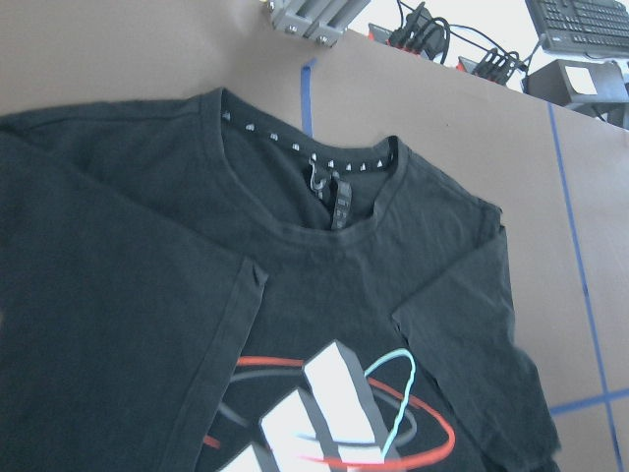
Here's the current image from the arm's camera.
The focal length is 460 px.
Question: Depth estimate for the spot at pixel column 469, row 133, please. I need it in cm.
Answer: 53.2

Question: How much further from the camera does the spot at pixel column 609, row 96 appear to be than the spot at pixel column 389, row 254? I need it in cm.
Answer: 43.2

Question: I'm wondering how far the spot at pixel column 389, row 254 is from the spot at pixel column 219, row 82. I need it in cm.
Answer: 20.9

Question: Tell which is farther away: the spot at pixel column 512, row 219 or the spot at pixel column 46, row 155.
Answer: spot at pixel column 512, row 219

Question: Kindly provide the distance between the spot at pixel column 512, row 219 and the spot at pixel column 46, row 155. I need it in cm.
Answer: 47.4

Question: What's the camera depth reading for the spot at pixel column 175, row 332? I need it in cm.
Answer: 30.8

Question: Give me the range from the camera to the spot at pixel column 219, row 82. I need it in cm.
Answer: 37.3

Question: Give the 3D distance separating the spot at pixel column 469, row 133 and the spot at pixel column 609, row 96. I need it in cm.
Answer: 51.1

